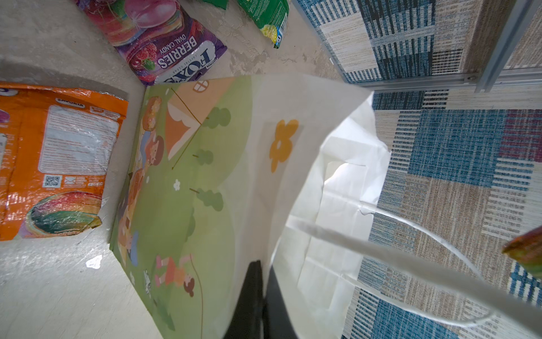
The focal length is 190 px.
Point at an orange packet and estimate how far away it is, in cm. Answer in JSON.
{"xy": [59, 125], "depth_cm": 18.4}
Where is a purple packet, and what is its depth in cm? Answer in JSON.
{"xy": [170, 50], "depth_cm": 22.5}
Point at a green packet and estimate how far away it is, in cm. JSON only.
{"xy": [268, 12], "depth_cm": 35.7}
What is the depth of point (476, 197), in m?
0.55
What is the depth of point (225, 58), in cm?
33.8
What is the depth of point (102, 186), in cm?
22.3
